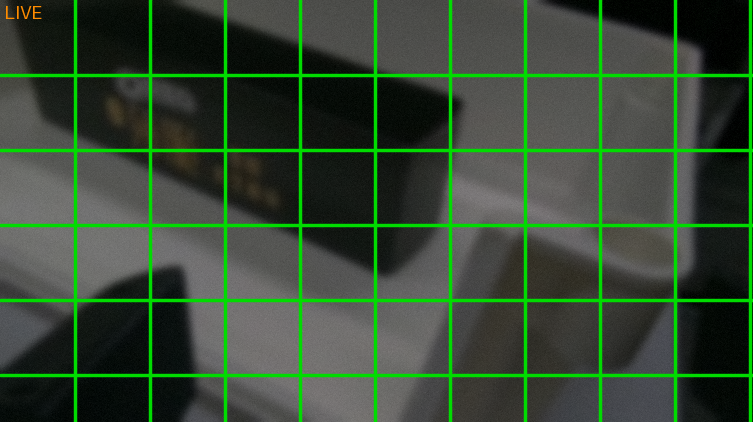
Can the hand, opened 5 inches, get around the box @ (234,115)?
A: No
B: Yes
B
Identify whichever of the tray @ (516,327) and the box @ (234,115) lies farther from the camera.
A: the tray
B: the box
B
